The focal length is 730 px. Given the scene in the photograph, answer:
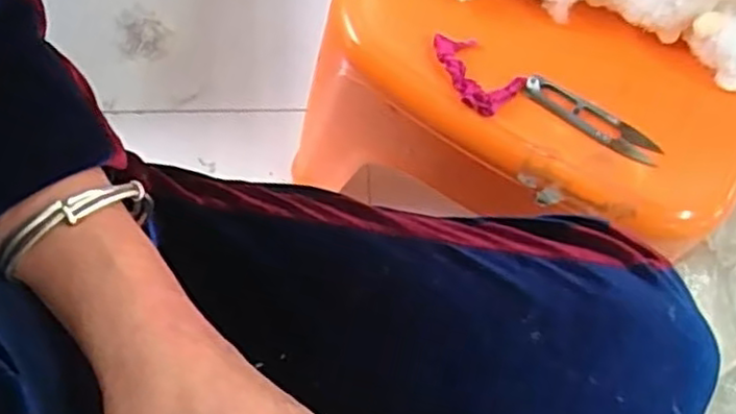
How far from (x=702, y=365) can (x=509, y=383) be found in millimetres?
92

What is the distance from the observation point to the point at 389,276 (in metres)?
0.351

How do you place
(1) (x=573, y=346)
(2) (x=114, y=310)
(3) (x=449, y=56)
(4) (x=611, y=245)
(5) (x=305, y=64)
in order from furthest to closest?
(5) (x=305, y=64)
(3) (x=449, y=56)
(4) (x=611, y=245)
(1) (x=573, y=346)
(2) (x=114, y=310)

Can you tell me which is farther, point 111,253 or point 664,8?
point 664,8

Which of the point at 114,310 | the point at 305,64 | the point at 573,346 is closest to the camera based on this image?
the point at 114,310

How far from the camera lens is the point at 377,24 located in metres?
0.535

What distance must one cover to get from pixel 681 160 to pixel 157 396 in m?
0.392

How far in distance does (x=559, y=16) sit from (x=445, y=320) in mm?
304

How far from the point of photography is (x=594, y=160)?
0.504 meters

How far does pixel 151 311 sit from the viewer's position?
28.1cm

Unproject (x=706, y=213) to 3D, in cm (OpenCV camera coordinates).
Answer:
(23.2, 0.4, 50.4)

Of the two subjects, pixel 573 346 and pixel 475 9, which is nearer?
pixel 573 346

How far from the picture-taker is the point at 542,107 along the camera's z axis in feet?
1.693

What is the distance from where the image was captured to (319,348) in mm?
351

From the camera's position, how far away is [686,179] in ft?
1.650

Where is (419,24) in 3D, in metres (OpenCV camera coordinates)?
(0.037, -0.132, 0.526)

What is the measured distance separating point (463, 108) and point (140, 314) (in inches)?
11.62

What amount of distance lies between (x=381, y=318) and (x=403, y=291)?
17 mm

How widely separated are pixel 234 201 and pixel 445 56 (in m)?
0.206

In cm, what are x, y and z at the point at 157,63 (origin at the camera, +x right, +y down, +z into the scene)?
(-24.8, -17.0, 85.4)

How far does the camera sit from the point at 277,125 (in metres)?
0.853

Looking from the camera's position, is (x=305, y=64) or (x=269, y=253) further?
(x=305, y=64)

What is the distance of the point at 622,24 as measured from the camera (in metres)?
0.541
